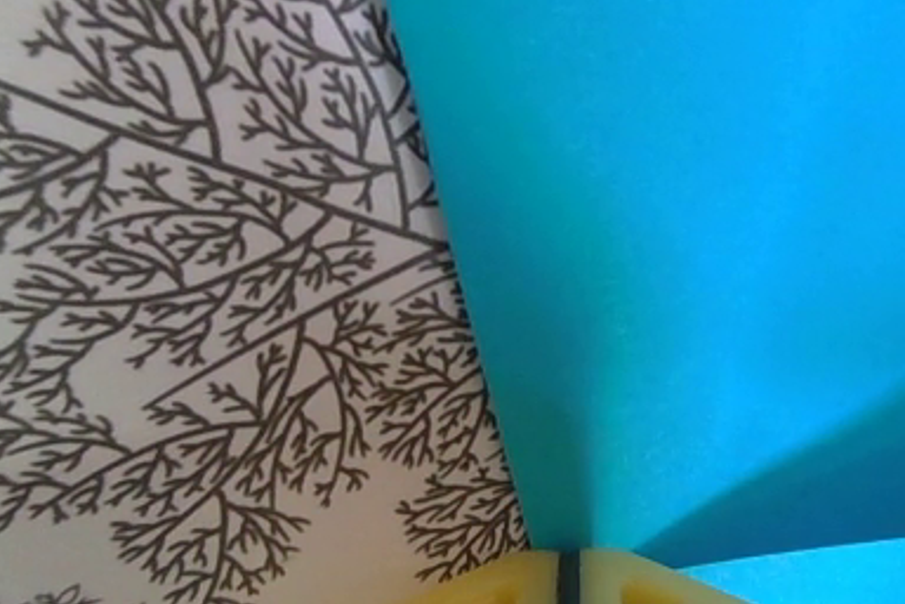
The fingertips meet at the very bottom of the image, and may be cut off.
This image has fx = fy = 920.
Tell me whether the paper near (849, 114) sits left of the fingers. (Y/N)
N
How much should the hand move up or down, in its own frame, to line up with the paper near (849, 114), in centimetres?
up: 4.6 centimetres
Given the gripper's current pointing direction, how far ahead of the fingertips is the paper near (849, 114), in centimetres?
1.5 centimetres
